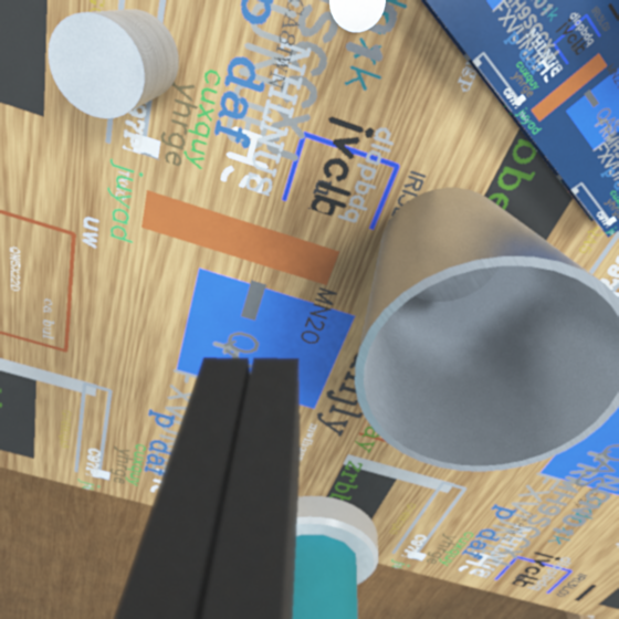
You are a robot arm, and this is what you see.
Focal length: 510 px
closer to fingertips, the cup vs the cylinder: the cylinder
lateral gap from the jaws to the coin: right: 2.4 cm
measured fingertip distance to the surface at column 516, row 242: 11.2 cm
gripper-frame in-plane end effector move to the surface at column 84, row 443: left: 15.0 cm, down: 20.1 cm
gripper-frame vertical shift to the coin: up: 5.3 cm
the surface at column 342, row 269 separation from fingertips: 18.9 cm
tool tip to the coin along axis: 17.2 cm
